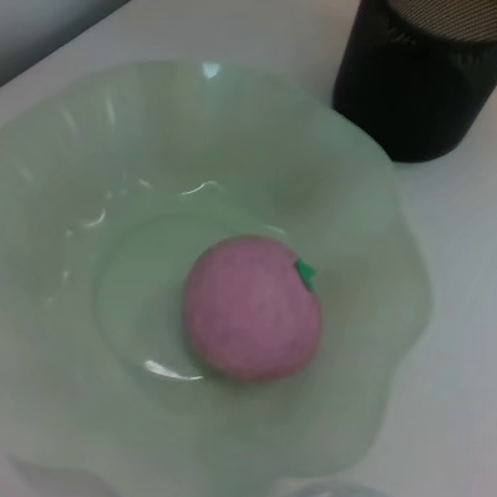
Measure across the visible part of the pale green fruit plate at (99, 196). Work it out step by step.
True size ≈ 20.9 cm
Opposite edges: (95, 472), (277, 78)
Size in pixels = √((277 − 95)² + (472 − 78)²) = 434 px
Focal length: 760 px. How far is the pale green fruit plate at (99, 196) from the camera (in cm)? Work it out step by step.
Depth = focal length × true size ÷ size in pixels = 760 × 20.9 ÷ 434 = 36.6 cm
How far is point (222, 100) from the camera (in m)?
0.391
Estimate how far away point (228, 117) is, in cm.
39.5
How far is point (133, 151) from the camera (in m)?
0.399
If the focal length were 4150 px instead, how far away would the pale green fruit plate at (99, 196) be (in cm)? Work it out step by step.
Depth = focal length × true size ÷ size in pixels = 4150 × 20.9 ÷ 434 = 199.9 cm
